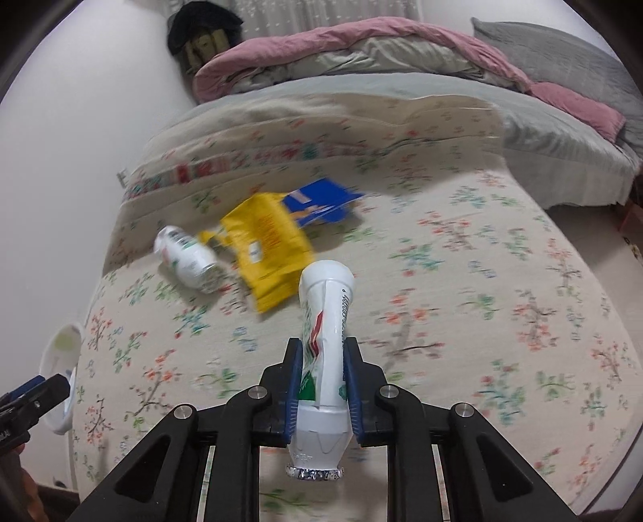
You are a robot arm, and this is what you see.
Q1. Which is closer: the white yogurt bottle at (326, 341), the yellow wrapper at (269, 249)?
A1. The white yogurt bottle is nearer the lens.

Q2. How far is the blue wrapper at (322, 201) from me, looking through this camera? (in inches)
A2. The camera is 9.3 in from the blue wrapper at (322, 201).

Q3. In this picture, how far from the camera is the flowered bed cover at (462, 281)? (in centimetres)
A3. I'd say 17.8 cm.

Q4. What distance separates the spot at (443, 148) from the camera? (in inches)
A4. 10.8 in from the camera.

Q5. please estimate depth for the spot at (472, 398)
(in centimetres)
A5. Close to 12.4 cm.

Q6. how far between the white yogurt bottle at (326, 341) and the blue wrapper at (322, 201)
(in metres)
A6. Somewhere around 0.166 m.

